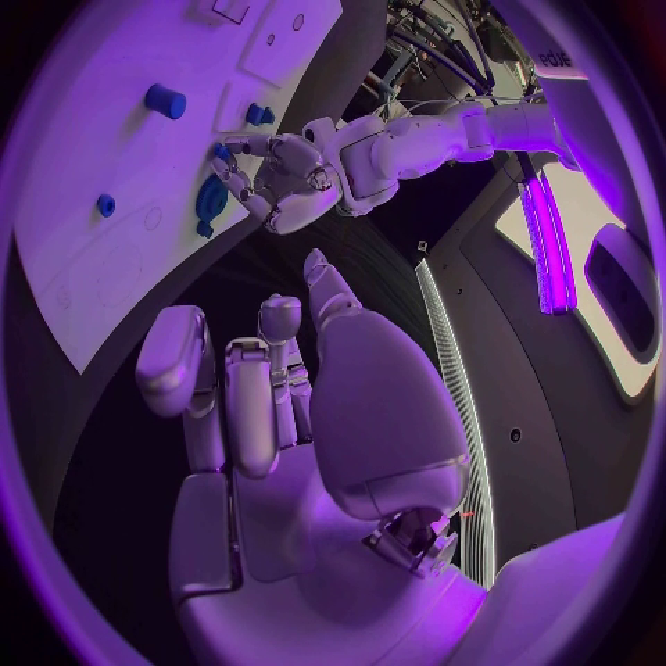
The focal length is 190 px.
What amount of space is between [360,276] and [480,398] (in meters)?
1.53

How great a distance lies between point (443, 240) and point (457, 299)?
120.7 centimetres

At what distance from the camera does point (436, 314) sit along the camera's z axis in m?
2.40

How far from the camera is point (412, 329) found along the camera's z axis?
187.3 centimetres

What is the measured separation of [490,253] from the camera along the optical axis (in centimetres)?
187.3

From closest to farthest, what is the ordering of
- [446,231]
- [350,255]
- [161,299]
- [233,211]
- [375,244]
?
1. [161,299]
2. [233,211]
3. [350,255]
4. [375,244]
5. [446,231]

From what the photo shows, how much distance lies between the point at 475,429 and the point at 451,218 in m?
2.88

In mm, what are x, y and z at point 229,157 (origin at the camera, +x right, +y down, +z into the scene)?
(-121, -173, 173)

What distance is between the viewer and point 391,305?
174.5 cm

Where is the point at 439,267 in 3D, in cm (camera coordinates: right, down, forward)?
(183.8, -86.6, 270.1)

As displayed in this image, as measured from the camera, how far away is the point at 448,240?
269.6 centimetres

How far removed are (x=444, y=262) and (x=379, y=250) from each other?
1.30 meters

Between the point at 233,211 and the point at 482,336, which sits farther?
the point at 482,336

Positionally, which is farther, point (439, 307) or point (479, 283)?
point (439, 307)

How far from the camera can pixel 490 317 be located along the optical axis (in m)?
1.63

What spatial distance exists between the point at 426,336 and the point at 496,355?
841 millimetres

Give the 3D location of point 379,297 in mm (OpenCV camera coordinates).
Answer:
(466, -253, 1643)

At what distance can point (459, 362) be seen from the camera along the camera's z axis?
70.62 inches

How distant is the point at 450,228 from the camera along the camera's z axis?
2775 millimetres

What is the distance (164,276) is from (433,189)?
3.58 m

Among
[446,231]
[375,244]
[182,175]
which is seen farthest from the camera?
[446,231]

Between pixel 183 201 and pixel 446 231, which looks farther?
pixel 446 231

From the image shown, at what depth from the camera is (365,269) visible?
1.70 m
